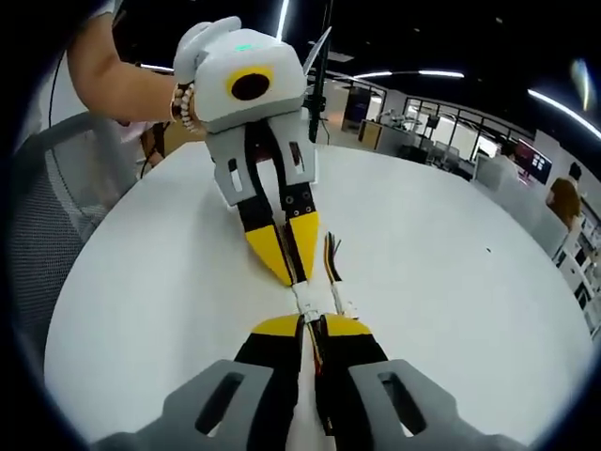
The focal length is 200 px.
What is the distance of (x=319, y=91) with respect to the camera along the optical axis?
60.2 centimetres

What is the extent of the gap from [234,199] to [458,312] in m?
0.222

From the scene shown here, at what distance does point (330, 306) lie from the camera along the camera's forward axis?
137 millimetres

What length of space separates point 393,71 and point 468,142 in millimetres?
2828

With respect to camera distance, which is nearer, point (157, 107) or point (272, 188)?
point (157, 107)

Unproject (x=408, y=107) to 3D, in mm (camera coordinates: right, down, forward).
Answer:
(3138, -3749, 4716)

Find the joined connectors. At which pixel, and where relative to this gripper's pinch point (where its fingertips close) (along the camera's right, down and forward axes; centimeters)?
(308,299), offset (-1.1, -0.4, 1.1)

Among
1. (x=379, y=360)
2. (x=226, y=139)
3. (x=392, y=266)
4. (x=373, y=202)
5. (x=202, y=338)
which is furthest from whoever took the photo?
(x=373, y=202)

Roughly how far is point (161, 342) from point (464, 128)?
648.4 cm

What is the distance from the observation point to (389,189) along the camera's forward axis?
0.355 metres

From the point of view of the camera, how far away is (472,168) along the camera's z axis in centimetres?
295.5

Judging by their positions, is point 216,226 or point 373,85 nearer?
point 216,226

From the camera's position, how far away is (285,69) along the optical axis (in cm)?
8.7

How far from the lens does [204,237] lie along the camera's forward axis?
17.4cm

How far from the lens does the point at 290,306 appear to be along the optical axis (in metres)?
0.133

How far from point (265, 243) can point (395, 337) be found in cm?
11.7

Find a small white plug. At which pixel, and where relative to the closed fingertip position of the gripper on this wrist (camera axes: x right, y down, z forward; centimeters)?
[346, 306], offset (1.7, 0.1, 0.6)

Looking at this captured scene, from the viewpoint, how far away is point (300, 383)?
0.299 ft

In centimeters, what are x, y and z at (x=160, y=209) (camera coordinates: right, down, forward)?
(-18.2, -2.3, 19.6)
